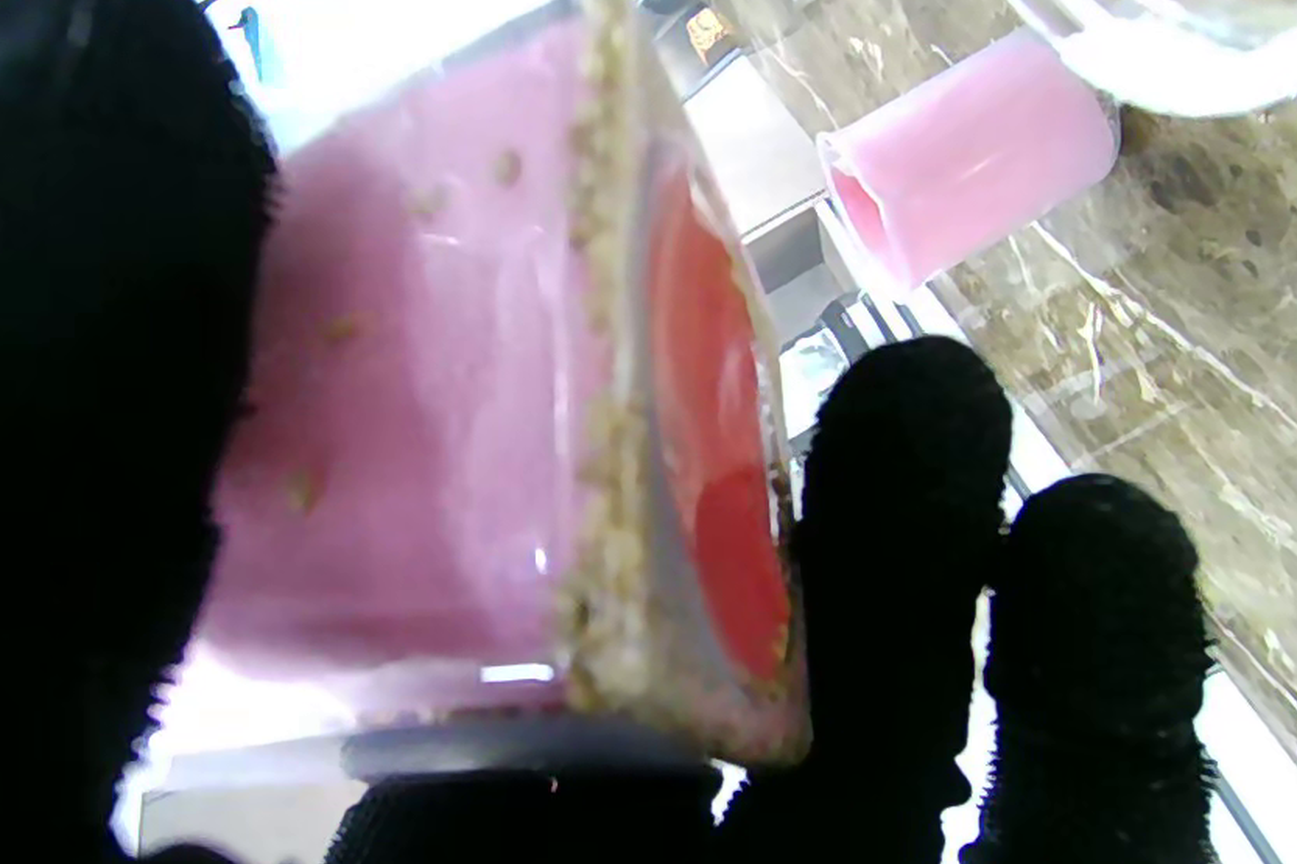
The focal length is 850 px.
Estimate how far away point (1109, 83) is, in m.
0.10
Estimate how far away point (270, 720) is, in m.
0.08
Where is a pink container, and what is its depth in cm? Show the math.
Location: (994, 140)
Endpoints: (930, 79), (1015, 229)
Span in the image = sqrt((1015 - 930)**2 + (229 - 79)**2) = 172 px
True span ~ 5.9 cm
Distance from the camera = focal length * true span / span in the image = 850 * 5.9 / 172 = 29.2 cm
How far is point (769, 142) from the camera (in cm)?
84.2
